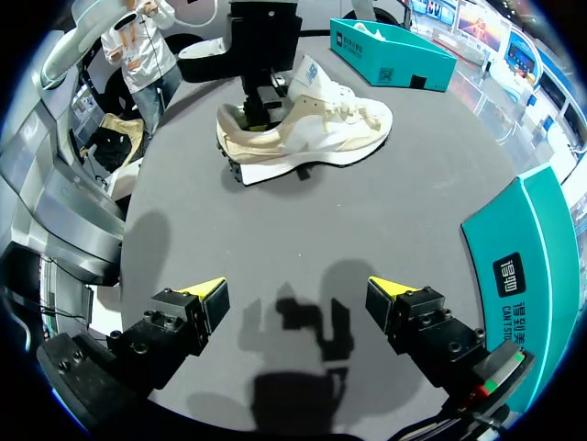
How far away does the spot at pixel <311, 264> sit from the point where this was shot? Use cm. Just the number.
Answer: 23.6
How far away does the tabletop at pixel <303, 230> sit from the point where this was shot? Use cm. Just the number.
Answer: 25.7
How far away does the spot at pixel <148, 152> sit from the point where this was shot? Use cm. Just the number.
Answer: 37.8
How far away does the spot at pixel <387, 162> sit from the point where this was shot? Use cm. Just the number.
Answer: 29.4
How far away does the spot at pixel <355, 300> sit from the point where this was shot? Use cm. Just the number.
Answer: 21.0
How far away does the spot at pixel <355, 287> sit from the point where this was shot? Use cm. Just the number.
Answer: 21.8
